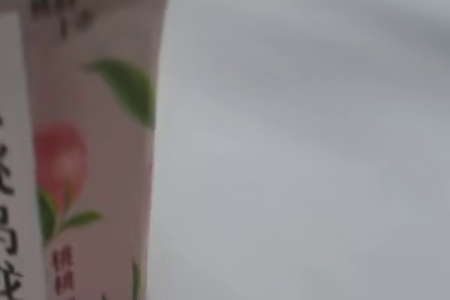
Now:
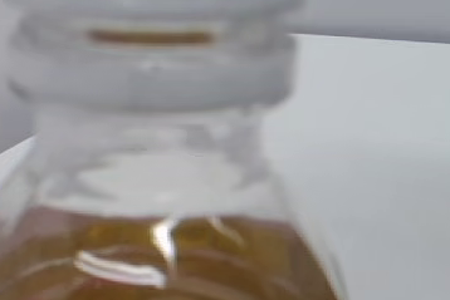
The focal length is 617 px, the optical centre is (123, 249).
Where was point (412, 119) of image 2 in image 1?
[443, 8]
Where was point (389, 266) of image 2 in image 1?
[379, 108]
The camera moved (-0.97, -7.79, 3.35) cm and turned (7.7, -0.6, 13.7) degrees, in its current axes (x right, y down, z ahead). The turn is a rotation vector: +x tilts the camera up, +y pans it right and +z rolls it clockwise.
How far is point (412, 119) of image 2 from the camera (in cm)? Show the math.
In image 1: (443, 8)
Lens distortion: small
Without the rotation = (443, 8) rotated by (-7.7, 0.6, -13.7) degrees = (381, 32)
Disparity in y = 32 - 119 = -87 px
Pixels from centre = 32 - 249 = -217 px
Depth = (focal length × move down - pixels from centre × move ahead) / disparity = (617 × (-7.79) - (-217) × 3.35) / (-87) = (-4806.43 - (-726.95)) / (-87) = -4079.48 / (-87) = 46.9 cm
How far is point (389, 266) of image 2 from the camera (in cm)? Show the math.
In image 1: (379, 108)
Lens distortion: small
Without the rotation = (379, 108) rotated by (-7.7, 0.6, -13.7) degrees = (349, 136)
Disparity in y = 136 - 266 = -130 px
Pixels from centre = 136 - 249 = -113 px
Depth = (focal length × move down - pixels from centre × move ahead) / disparity = (617 × (-7.79) - (-113) × 3.35) / (-130) = (-4806.43 - (-378.55)) / (-130) = -4427.88 / (-130) = 34.1 cm
